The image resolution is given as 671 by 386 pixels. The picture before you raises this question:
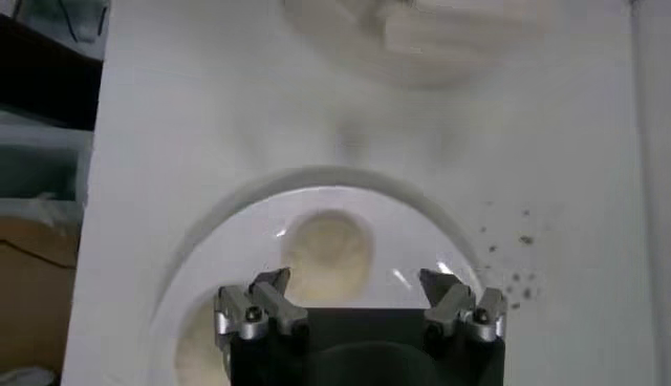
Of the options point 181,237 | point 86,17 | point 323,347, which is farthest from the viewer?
point 86,17

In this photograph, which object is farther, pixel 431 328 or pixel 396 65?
pixel 396 65

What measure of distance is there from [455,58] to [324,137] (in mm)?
166

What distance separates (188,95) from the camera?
0.331 meters

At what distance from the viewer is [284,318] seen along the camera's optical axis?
0.147 meters

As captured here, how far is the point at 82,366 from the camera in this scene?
29.6 cm

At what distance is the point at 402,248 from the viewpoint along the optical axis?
1.094 ft

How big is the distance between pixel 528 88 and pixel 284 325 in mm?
364

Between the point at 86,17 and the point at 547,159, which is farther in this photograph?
the point at 86,17

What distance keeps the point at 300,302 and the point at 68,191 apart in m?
0.755

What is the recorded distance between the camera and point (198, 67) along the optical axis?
33.5 centimetres

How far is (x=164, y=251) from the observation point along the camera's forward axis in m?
0.313

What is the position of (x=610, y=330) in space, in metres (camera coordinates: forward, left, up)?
(0.354, -0.282, -0.142)

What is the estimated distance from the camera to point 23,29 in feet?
2.038

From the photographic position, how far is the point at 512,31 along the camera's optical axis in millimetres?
375

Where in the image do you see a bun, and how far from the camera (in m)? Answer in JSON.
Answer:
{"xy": [327, 251], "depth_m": 0.327}

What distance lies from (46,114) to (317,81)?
0.685m

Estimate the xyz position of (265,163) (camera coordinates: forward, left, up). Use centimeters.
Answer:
(33.2, 7.1, 3.0)
